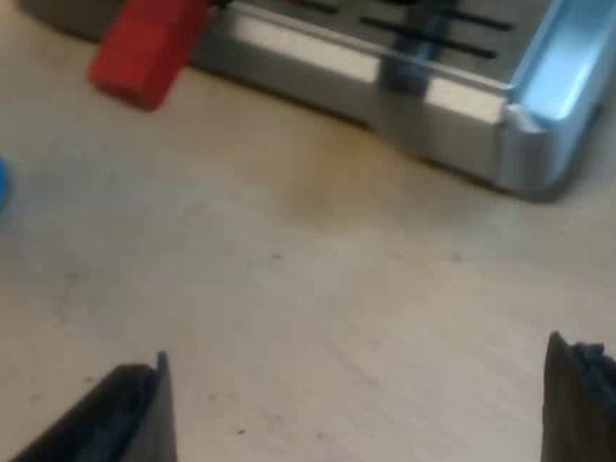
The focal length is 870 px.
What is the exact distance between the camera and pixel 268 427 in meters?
0.377

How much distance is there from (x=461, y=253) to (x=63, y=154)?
0.225 meters

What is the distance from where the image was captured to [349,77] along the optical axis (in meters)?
0.389

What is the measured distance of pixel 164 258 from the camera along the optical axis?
0.430 metres

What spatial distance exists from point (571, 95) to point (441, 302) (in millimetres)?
104

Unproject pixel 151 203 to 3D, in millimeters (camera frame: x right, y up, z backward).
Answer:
(-79, 14, -447)

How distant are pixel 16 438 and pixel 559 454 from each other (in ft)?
1.114

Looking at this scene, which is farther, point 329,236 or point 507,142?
point 329,236

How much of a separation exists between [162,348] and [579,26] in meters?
0.235

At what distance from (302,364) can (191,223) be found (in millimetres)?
98

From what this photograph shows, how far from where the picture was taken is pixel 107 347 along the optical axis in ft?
1.362

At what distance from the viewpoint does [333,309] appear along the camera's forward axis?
1.293 feet

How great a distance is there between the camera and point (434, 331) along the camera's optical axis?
1.234 feet

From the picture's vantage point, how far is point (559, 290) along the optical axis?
37.0 centimetres

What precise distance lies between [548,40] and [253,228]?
0.531 feet

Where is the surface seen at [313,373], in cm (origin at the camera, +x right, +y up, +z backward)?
(0.3, -6.3, -38.2)

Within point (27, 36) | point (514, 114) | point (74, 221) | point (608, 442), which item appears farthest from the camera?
point (27, 36)

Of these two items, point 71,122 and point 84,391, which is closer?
point 84,391

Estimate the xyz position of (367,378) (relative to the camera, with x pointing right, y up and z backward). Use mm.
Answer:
(26, -64, -375)

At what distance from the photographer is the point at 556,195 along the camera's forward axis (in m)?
0.391

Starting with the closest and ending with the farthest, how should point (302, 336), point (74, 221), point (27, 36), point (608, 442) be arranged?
point (608, 442) → point (302, 336) → point (74, 221) → point (27, 36)

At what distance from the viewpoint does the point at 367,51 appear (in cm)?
38.7
